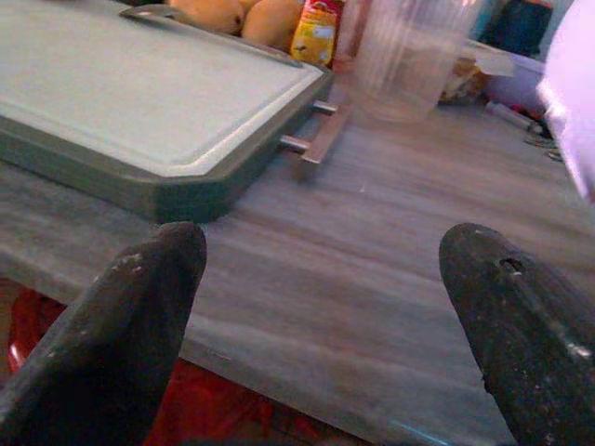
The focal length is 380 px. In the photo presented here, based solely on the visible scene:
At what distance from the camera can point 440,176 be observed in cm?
28.5

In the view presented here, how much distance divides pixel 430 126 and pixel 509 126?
0.139 m

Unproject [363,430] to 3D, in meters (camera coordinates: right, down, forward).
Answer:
(0.020, 0.069, 0.123)

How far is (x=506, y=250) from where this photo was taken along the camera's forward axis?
0.256 ft

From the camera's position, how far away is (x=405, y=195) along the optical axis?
24.6cm

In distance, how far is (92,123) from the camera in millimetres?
189

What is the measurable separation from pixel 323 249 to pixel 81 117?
140mm

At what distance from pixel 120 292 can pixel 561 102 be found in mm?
175

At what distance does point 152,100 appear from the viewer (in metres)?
0.229

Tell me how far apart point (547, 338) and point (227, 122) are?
20.5 centimetres

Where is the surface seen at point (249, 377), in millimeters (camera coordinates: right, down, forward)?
(-18, 53, 128)

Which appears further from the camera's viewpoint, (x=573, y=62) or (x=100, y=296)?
(x=573, y=62)

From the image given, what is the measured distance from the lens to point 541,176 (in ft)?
1.135

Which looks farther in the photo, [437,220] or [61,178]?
[437,220]

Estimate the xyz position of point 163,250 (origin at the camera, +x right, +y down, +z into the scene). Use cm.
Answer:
(-2.9, 0.6, 7.8)

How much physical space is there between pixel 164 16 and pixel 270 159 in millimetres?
271

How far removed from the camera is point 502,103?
0.524 m

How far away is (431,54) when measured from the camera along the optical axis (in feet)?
1.189

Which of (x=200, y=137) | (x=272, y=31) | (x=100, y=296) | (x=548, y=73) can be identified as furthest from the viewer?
(x=272, y=31)

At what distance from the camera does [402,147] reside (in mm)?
319

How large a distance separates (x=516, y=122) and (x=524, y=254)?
0.470m

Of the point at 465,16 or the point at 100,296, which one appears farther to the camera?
the point at 465,16

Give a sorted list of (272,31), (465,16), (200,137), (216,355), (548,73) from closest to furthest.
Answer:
(216,355) < (548,73) < (200,137) < (465,16) < (272,31)
